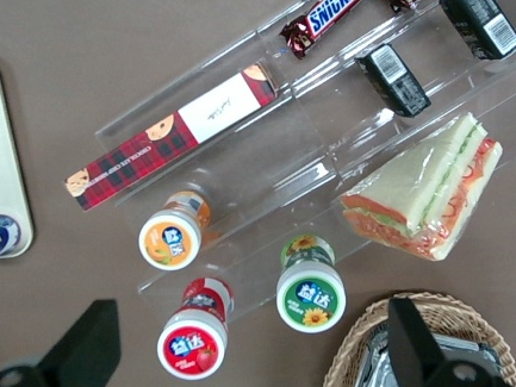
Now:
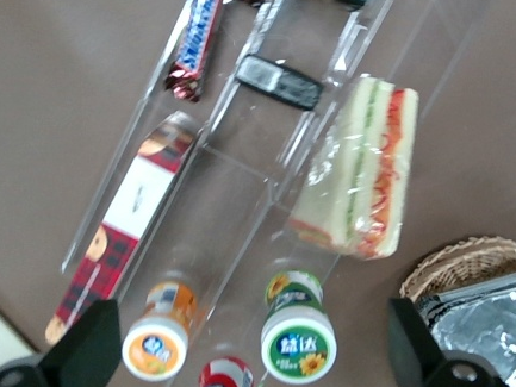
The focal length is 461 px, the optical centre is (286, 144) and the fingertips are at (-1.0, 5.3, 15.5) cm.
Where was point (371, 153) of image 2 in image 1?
[457, 174]
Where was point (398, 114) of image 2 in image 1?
[484, 158]
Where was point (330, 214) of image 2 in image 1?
[412, 202]
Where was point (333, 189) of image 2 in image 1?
[421, 185]
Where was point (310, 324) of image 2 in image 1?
[334, 284]
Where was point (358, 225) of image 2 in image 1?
[430, 222]
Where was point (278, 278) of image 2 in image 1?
[306, 237]
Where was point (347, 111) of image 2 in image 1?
[449, 132]
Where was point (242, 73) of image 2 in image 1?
[374, 56]
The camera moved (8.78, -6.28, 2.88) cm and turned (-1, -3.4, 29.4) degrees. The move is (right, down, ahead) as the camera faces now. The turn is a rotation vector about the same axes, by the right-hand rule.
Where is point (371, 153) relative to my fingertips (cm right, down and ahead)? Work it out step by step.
Same point in image 1: (457, 174)
Lens distortion: small
Without the rotation = (457, 174) rotated by (1, 3.4, -29.4) degrees = (478, 70)
Parallax in x = 478 − 371 = 107 px
Pixels from centre = 478 − 286 = 192 px
Depth = (focal length × move right − pixels from centre × move ahead) / parallax = (461 × 8.78 − 192 × 2.88) / 107 = (4047.58 − 552.96) / 107 = 3494.62 / 107 = 32.7 cm
Right of the camera = (x − centre x) × depth / focal length = (371 − 286) × 32.7 / 461 = 6.0 cm
Down from the camera = (y − centre y) × depth / focal length = (153 − 144) × 32.7 / 461 = 0.6 cm
Offset = (right, down, depth) − fingertips = (6.0, 0.6, 32.7) − (-1.0, 5.3, 15.5) = (7.0, -4.7, 17.2) cm
Between the fingers? no
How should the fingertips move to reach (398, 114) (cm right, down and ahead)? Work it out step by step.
Same point in image 1: (484, 158)
Lens distortion: small
Without the rotation = (484, 158) rotated by (1, 3.4, -29.4) degrees = (495, 42)
Parallax in x = 495 − 398 = 97 px
Pixels from centre = 495 − 286 = 209 px
Depth = (focal length × move right − pixels from centre × move ahead) / parallax = (461 × 8.78 − 209 × 2.88) / 97 = (4047.58 − 601.92) / 97 = 3445.66 / 97 = 35.5 cm
Right of the camera = (x − centre x) × depth / focal length = (398 − 286) × 35.5 / 461 = 8.6 cm
Down from the camera = (y − centre y) × depth / focal length = (114 − 144) × 35.5 / 461 = -2.3 cm
Offset = (right, down, depth) − fingertips = (8.6, -2.3, 35.5) − (-1.0, 5.3, 15.5) = (9.6, -7.6, 20.0) cm
Between the fingers? no
